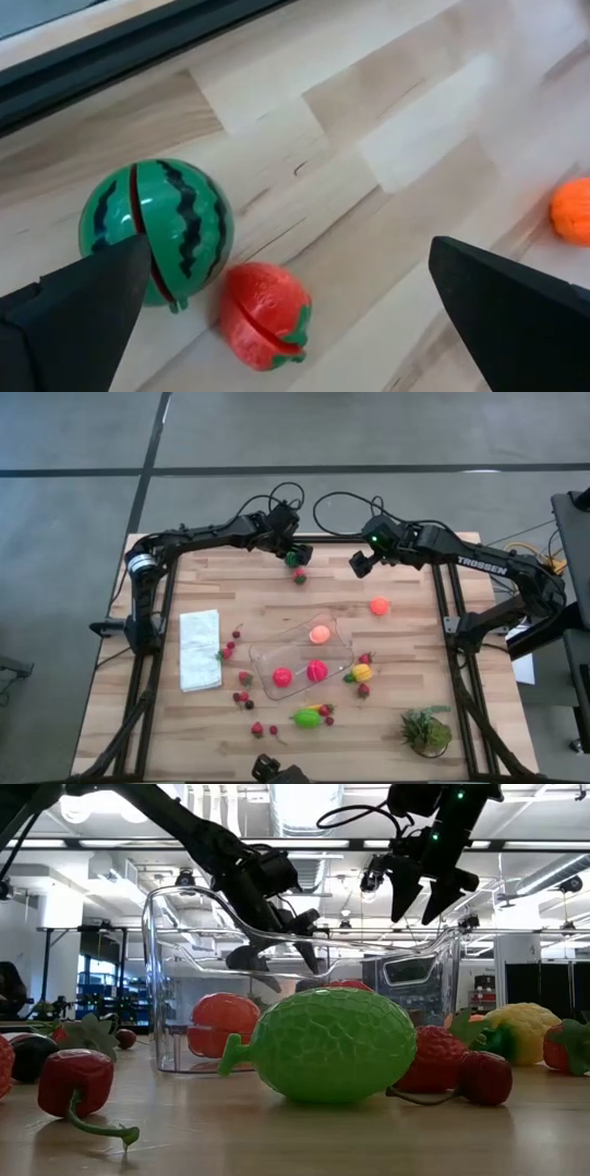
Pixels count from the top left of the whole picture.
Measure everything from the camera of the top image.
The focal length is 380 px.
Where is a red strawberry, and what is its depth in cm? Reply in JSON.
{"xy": [264, 314], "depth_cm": 16.7}
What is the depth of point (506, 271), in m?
0.08
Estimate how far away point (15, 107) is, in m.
0.16
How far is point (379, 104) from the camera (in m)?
0.25
